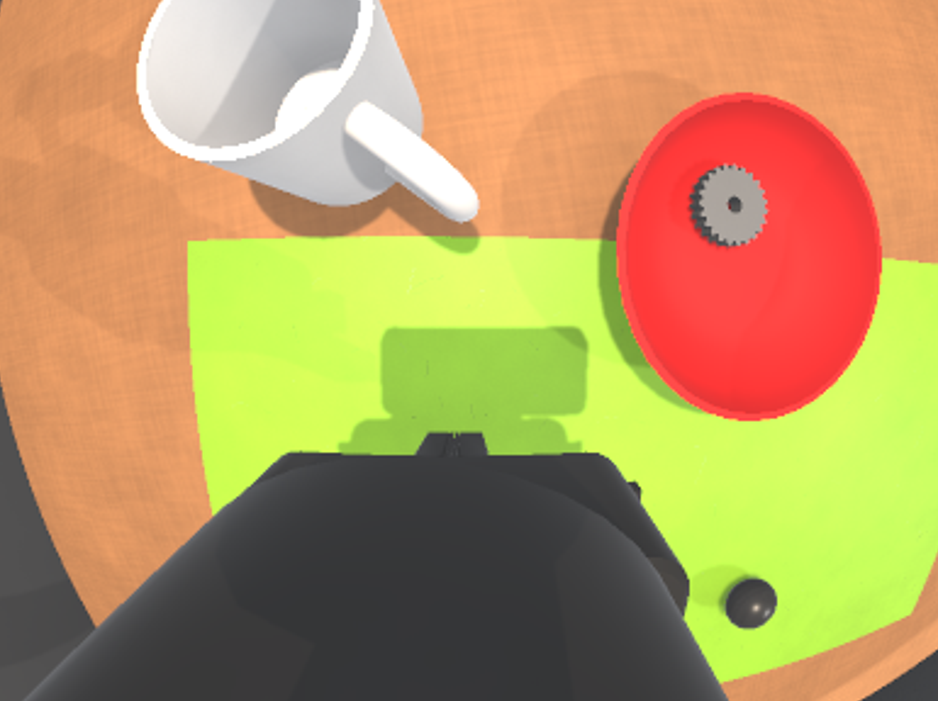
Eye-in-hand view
wrist-cam end effector alignment to the bowl at (763, 293): right 5 inches, up 2 inches
the ball at (751, 604) side-to-side offset relative to the gripper: right 5 inches
tool-frame move to the mug at (276, 59): left 3 inches, up 5 inches, forward 0 inches
forward end effector travel left to the gear at (717, 212): 1 inch
horizontal and vertical fingertip correction for the gear at (717, 212): right 4 inches, up 3 inches
Wrist-cam up/down from the gripper axis toward the ball at (751, 604): down
point (23, 66) separation from fingertips: 14 inches
